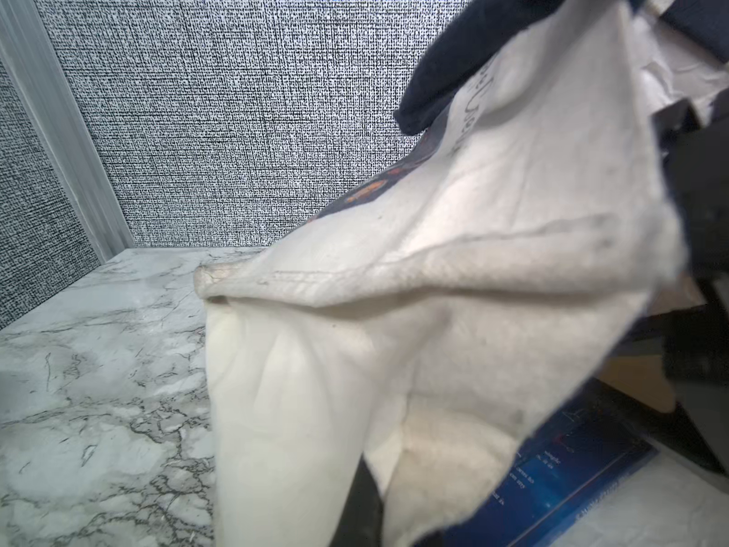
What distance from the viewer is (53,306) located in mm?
392

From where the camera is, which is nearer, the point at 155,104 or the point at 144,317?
the point at 144,317

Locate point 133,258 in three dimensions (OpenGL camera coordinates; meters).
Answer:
(-0.361, 0.021, -0.495)

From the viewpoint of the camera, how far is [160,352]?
1.019 feet

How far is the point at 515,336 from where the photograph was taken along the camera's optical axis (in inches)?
2.31

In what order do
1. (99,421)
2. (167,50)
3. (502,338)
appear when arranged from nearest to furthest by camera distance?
(502,338), (99,421), (167,50)

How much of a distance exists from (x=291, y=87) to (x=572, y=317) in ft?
1.650

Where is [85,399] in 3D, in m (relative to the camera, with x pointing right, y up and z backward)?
(-0.234, -0.099, -0.266)

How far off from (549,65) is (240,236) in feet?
1.817

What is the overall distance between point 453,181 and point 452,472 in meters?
0.066

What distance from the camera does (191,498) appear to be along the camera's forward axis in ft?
0.642

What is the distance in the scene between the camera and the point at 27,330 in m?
0.351

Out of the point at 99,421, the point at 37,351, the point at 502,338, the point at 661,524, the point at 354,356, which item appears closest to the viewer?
the point at 502,338

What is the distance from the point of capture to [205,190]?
526mm

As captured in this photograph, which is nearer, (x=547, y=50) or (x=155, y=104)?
(x=547, y=50)

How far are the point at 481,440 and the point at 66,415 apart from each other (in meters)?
0.332

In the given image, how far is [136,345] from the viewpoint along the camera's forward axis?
0.321m

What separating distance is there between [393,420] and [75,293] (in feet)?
1.667

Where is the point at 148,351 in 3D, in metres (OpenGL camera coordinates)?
(-0.214, -0.073, -0.313)

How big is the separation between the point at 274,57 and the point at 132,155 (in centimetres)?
27.4

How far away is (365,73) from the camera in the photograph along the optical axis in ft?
1.464

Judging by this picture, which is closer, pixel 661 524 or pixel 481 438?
pixel 481 438

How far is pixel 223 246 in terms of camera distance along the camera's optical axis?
51.8 cm
